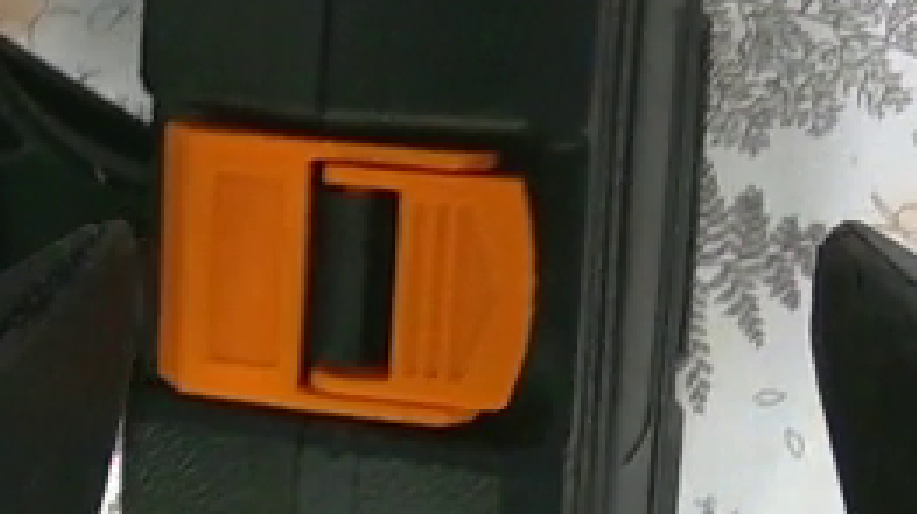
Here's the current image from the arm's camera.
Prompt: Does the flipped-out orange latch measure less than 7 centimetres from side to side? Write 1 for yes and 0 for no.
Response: 1

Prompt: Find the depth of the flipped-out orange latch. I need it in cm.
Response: In this image, the depth of the flipped-out orange latch is roughly 17.8 centimetres.

